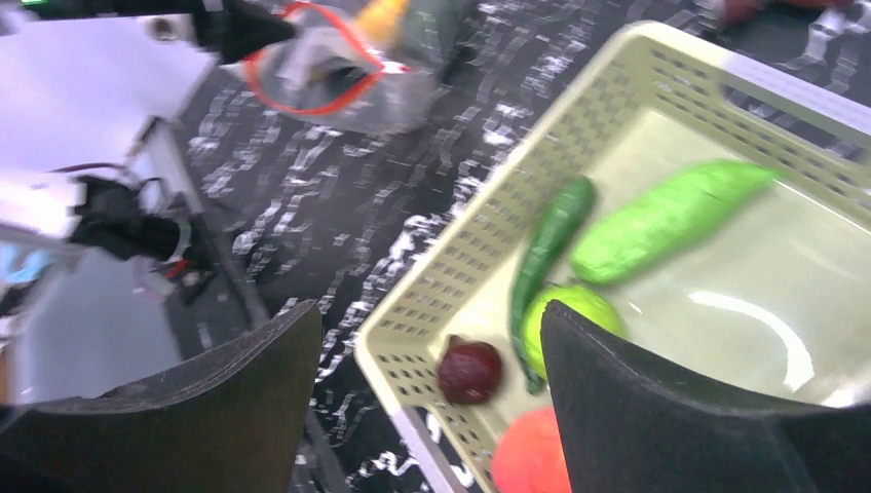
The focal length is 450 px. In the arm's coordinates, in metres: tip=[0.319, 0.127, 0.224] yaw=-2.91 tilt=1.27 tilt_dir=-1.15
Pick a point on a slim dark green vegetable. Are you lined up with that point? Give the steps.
Slim dark green vegetable: pixel (561, 220)
Spot straight below the gripper: (580, 360)
Gap right in the image ≈ 0.005 m (measured parallel to the ground, though from here the point appears left of the landing spot)
Gap up in the image ≈ 0.096 m
Image right, in the arm's axes = (cos(yaw), sin(yaw)) = (cos(-2.91), sin(-2.91)) = (-0.973, -0.230)
Image up, in the arm's axes = (-sin(yaw), cos(yaw)) = (0.230, -0.973)
Move = gap right × image right + gap up × image up = 0.005 × (-0.973, -0.230) + 0.096 × (0.230, -0.973) = (0.017, -0.095) m
New position = tip + move = (0.319, 0.127) + (0.017, -0.095) = (0.336, 0.032) m
Length of the move = √(0.017² + (-0.095)²) = 0.097 m
Lined up (within 0.02 m)? 0.097 ≥ 0.02, so no
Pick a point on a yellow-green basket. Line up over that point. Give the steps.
Yellow-green basket: pixel (642, 118)
Spot straight below the gripper: (580, 360)
Gap right in the image ≈ 0.070 m
Gap up in the image ≈ 0.175 m
Image right, in the arm's axes = (cos(yaw), sin(yaw)) = (cos(-2.91), sin(-2.91)) = (-0.973, -0.230)
Image up, in the arm's axes = (-sin(yaw), cos(yaw)) = (0.230, -0.973)
Move = gap right × image right + gap up × image up = 0.070 × (-0.973, -0.230) + 0.175 × (0.230, -0.973) = (-0.028, -0.186) m
New position = tip + move = (0.319, 0.127) + (-0.028, -0.186) = (0.291, -0.059) m
Length of the move = √((-0.028)² + (-0.186)²) = 0.188 m
Lined up before the move (within 0.02 m)? 0.188 ≥ 0.02, so no
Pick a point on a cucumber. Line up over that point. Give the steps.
Cucumber: pixel (681, 211)
Spot straight below the gripper: (580, 360)
Gap right in the image ≈ 0.081 m
Gap up in the image ≈ 0.079 m
Image right, in the arm's axes = (cos(yaw), sin(yaw)) = (cos(-2.91), sin(-2.91)) = (-0.973, -0.230)
Image up, in the arm's axes = (-sin(yaw), cos(yaw)) = (0.230, -0.973)
Move = gap right × image right + gap up × image up = 0.081 × (-0.973, -0.230) + 0.079 × (0.230, -0.973) = (-0.061, -0.095) m
New position = tip + move = (0.319, 0.127) + (-0.061, -0.095) = (0.258, 0.032) m
Length of the move = √((-0.061)² + (-0.095)²) = 0.113 m
Lined up before the move (within 0.02 m)? 0.113 ≥ 0.02, so no
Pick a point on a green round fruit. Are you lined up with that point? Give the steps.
Green round fruit: pixel (594, 302)
Spot straight below the gripper: (580, 360)
Gap right in the image ≈ 0.024 m
Gap up in the image ≈ 0.029 m
Image right, in the arm's axes = (cos(yaw), sin(yaw)) = (cos(-2.91), sin(-2.91)) = (-0.973, -0.230)
Image up, in the arm's axes = (-sin(yaw), cos(yaw)) = (0.230, -0.973)
Move = gap right × image right + gap up × image up = 0.024 × (-0.973, -0.230) + 0.029 × (0.230, -0.973) = (-0.017, -0.034) m
New position = tip + move = (0.319, 0.127) + (-0.017, -0.034) = (0.302, 0.093) m
Length of the move = √((-0.017)² + (-0.034)²) = 0.038 m
Lined up (within 0.02 m)? 0.038 ≥ 0.02, so no
